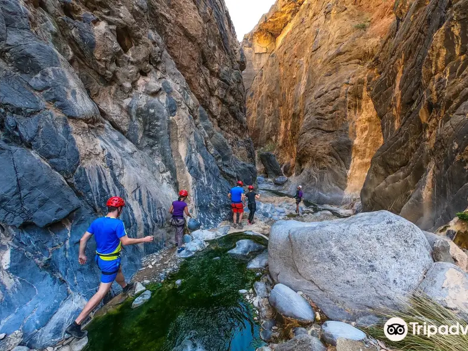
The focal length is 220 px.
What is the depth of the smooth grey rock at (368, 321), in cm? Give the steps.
Opposite edges: (355, 325), (380, 318)
Physical size ~ 34.0 cm
Size in pixels = sqrt((380 - 355)**2 + (325 - 318)**2) = 26 px
Distance = focal length * physical size / size in pixels = 220 * 34.0 / 26 = 287.7 cm
